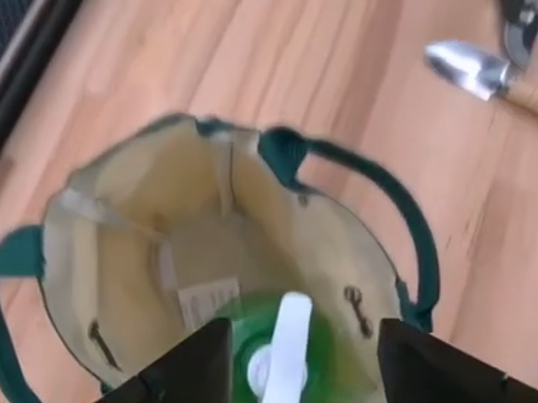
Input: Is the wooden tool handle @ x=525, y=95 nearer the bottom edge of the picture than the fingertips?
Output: No.
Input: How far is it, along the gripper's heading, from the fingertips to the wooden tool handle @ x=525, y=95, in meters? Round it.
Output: About 0.31 meters.
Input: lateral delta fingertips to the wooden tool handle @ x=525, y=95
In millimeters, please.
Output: Maybe 203 millimeters to the right.
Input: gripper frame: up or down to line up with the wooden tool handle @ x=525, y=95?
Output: It's up.
